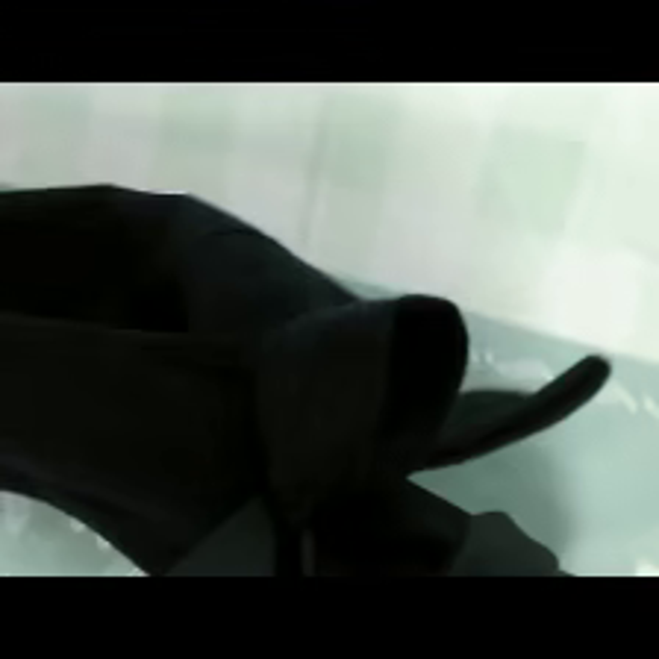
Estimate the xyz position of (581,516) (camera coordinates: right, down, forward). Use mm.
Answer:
(147, 75, 337)

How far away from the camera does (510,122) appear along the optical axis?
301 millimetres

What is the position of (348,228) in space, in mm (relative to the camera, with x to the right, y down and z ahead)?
(31, -69, 334)

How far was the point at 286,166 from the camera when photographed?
336 millimetres

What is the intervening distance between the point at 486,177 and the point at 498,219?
0.020m

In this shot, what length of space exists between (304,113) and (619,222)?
0.153 m

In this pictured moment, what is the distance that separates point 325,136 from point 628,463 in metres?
0.214

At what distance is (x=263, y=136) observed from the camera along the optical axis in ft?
1.100

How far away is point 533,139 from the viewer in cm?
30.0

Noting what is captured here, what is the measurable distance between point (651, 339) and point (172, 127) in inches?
9.98

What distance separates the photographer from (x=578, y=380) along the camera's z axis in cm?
32.2

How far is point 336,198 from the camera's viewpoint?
0.332 m

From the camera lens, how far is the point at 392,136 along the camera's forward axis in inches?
12.50

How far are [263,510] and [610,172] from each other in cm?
22.9

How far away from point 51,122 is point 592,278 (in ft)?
0.945

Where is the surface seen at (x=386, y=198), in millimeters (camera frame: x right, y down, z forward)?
(49, -81, 325)

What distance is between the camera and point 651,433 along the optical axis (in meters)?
0.317

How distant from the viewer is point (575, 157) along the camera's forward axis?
29.8 centimetres
